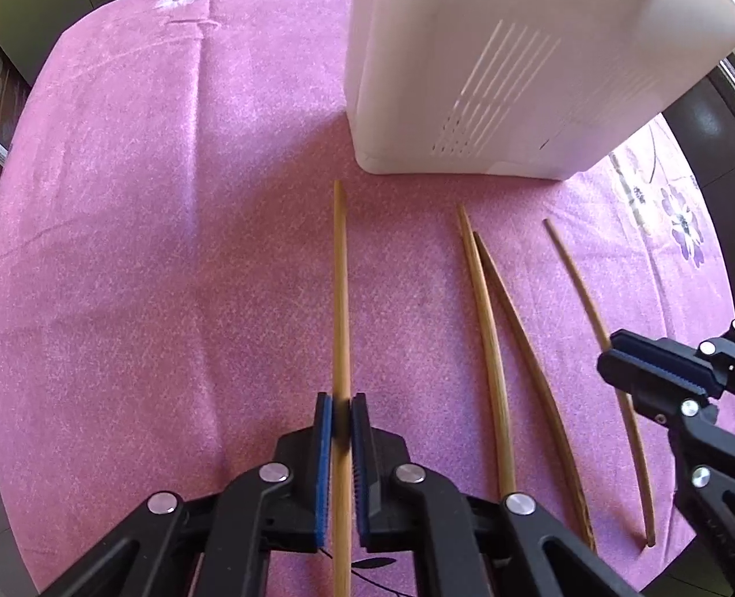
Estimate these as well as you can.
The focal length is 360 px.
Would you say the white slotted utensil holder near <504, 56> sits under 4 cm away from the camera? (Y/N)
N
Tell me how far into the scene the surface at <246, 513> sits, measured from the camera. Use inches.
roughly 2.4 in
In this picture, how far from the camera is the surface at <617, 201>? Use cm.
roughly 19.0 cm
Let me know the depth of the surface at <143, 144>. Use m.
roughly 0.149 m
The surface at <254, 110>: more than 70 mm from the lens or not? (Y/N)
Y
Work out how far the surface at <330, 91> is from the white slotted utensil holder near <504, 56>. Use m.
roughly 0.113 m
